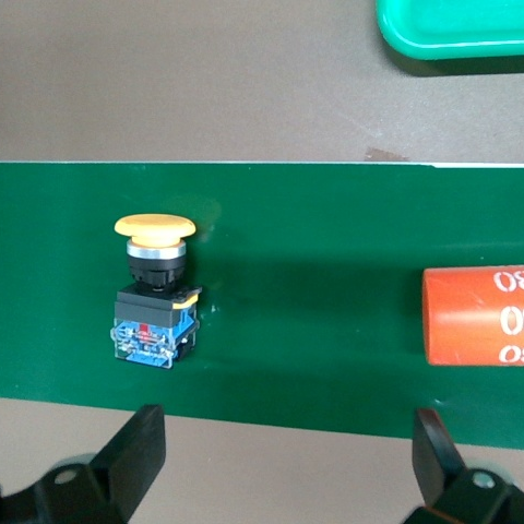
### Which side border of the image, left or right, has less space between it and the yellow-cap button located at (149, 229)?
left

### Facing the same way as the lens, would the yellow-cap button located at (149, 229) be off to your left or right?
left

